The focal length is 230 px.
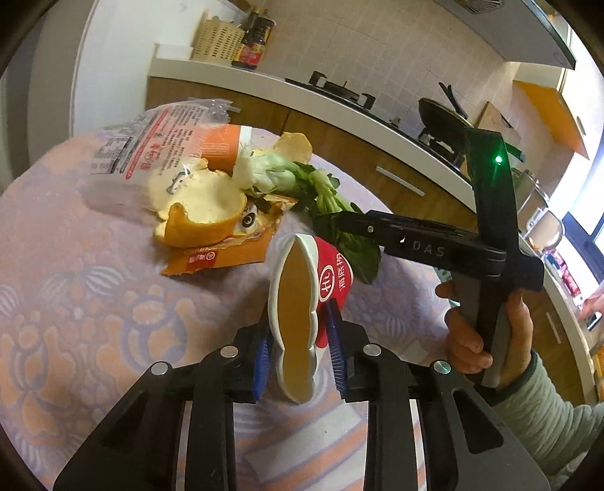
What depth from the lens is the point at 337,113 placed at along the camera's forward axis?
424 mm

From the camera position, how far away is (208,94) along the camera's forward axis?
41.9 centimetres

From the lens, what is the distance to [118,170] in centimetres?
13.2

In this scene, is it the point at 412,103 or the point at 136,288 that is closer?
the point at 136,288

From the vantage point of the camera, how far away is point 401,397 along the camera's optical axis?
5.2 centimetres

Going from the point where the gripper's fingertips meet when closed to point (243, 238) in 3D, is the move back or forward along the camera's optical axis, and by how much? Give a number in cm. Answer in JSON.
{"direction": "forward", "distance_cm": 3.3}

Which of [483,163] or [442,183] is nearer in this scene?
[483,163]

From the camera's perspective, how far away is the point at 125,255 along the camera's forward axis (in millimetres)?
133

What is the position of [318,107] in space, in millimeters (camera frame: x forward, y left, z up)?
(421, -34, 299)

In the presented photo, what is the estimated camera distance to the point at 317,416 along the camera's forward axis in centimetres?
11.2

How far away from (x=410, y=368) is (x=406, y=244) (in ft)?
0.282

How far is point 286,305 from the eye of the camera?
3.79 inches

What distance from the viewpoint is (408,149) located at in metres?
0.446

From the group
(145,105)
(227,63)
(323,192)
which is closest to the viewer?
(323,192)

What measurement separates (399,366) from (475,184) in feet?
0.427

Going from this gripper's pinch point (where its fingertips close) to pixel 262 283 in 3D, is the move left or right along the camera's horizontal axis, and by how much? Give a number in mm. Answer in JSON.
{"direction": "left", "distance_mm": 29}

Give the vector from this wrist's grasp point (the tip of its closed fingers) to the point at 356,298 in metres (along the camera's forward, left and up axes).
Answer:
(0.062, -0.047, -0.007)

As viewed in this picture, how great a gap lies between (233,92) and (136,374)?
0.536 metres

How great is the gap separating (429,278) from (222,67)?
0.564 metres

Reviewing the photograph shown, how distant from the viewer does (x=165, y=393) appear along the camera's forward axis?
0.170 ft

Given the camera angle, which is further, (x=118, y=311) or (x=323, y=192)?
(x=323, y=192)

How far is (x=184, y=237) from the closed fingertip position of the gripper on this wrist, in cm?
8.4

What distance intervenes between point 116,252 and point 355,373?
6.73 inches

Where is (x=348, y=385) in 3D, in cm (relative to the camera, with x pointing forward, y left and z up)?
(6.3, -1.5, -4.2)

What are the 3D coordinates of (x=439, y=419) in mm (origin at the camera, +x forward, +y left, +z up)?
(44, -40, -49)

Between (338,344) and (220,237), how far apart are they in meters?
0.108

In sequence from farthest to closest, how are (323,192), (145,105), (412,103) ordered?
(412,103), (145,105), (323,192)
